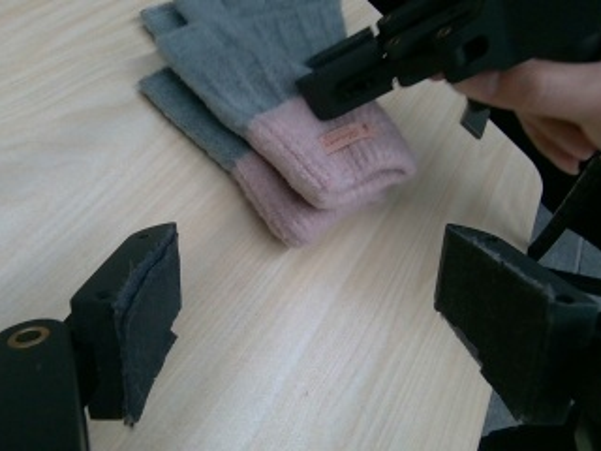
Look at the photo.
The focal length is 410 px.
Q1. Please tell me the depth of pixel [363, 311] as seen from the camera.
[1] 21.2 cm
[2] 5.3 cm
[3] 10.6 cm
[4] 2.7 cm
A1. [1] 21.2 cm

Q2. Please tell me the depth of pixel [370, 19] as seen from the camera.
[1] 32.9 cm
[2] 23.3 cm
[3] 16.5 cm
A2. [1] 32.9 cm

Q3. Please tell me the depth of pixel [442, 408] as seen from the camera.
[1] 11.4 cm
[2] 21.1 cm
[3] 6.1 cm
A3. [2] 21.1 cm

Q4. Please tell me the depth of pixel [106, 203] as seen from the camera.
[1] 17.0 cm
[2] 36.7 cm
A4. [1] 17.0 cm

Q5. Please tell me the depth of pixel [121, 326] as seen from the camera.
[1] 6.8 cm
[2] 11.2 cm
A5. [1] 6.8 cm

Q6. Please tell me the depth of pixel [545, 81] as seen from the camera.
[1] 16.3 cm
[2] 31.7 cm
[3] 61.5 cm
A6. [1] 16.3 cm

